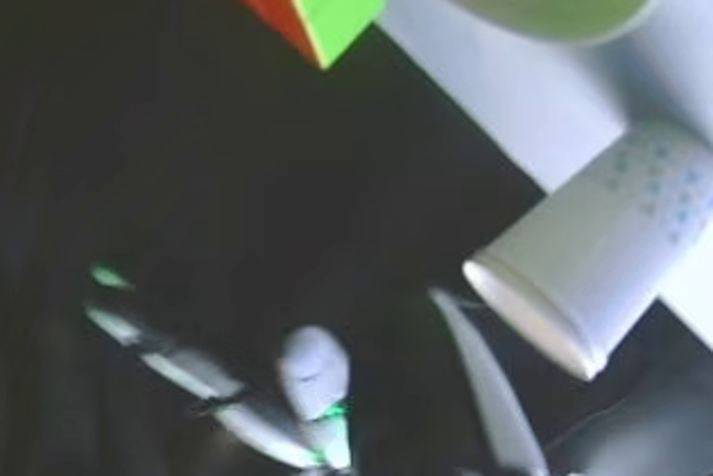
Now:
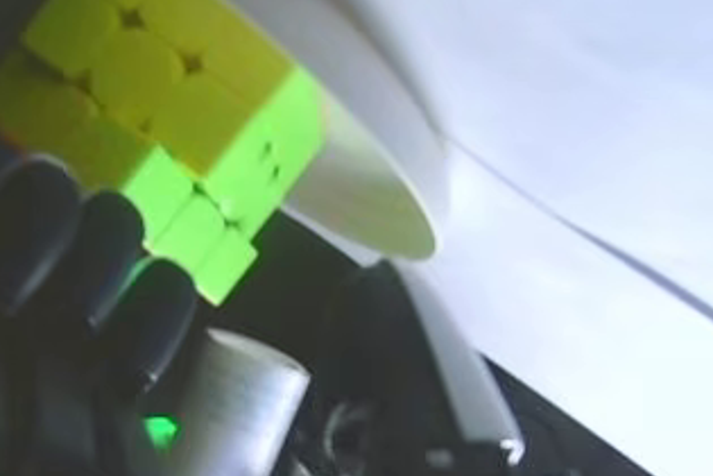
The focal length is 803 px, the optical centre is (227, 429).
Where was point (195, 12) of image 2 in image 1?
out of view
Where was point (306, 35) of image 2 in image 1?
out of view
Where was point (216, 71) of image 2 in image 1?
out of view
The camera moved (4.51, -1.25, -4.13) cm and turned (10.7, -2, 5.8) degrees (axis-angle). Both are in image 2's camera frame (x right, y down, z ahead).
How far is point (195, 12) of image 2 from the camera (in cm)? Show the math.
Match in image 1: out of view, so can't triangulate
Depth ≈ 25.7 cm
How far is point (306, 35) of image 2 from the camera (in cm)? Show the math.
Match in image 1: out of view, so can't triangulate
Depth ≈ 20.4 cm
